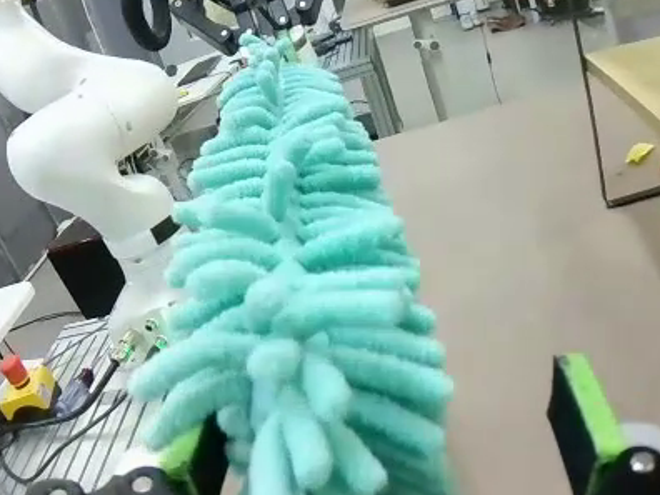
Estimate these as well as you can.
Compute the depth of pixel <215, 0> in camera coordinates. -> 0.43 metres.
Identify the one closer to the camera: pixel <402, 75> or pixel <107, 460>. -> Pixel <107, 460>.
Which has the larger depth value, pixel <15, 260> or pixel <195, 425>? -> Pixel <15, 260>.
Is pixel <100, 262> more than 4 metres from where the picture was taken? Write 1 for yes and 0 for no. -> 0
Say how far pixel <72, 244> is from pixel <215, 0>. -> 2.13 metres.
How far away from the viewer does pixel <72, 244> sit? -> 2.32 metres.
